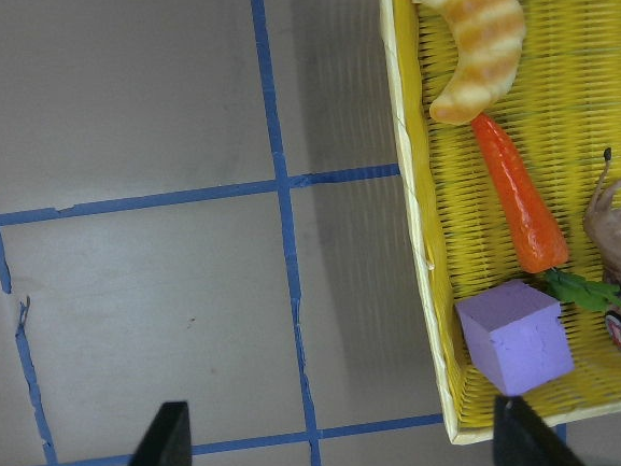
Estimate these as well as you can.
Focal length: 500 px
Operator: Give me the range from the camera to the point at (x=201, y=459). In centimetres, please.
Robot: 46.6 centimeters.
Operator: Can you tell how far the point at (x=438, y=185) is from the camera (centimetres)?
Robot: 41.0 centimeters.
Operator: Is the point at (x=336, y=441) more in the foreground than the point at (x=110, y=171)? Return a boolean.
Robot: False
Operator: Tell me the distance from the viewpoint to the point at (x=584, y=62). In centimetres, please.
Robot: 39.7 centimeters.
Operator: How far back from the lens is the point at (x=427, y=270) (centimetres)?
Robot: 36.3 centimeters.
